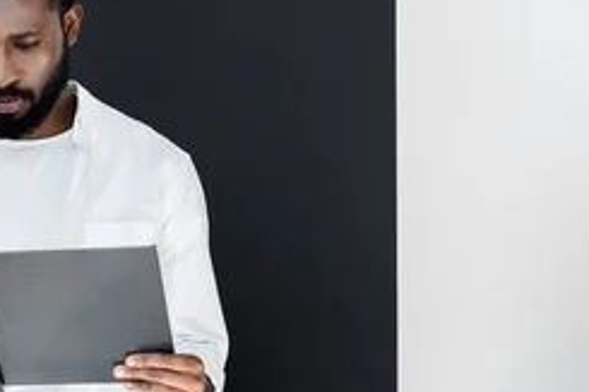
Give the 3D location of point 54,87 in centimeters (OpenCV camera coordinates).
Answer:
(-38, -17, 224)

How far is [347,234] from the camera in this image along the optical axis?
117 inches

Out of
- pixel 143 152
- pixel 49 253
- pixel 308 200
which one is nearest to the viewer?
pixel 49 253

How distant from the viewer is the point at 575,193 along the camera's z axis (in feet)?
9.81

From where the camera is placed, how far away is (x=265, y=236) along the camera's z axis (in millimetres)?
2972

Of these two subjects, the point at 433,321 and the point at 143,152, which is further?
the point at 433,321

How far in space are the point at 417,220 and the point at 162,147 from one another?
2.73 ft

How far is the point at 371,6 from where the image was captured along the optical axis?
2.98m

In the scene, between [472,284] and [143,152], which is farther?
[472,284]

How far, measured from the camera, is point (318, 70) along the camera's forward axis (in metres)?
2.97

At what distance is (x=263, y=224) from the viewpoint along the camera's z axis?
117 inches

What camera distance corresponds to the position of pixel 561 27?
2.99 metres

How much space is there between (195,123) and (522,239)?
0.73 meters

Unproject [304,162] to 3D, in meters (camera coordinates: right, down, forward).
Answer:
(0.02, -0.07, 2.97)

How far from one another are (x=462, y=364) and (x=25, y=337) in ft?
4.31

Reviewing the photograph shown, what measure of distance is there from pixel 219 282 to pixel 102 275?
1.14 meters

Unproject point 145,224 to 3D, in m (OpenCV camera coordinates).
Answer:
(-0.23, 0.05, 2.25)

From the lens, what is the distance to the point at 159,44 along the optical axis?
117 inches

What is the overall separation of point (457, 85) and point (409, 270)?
40 centimetres

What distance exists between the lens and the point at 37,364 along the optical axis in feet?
6.30

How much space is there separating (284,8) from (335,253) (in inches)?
20.6

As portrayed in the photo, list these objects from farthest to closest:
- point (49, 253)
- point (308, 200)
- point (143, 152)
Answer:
point (308, 200)
point (143, 152)
point (49, 253)

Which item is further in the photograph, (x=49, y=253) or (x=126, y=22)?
(x=126, y=22)
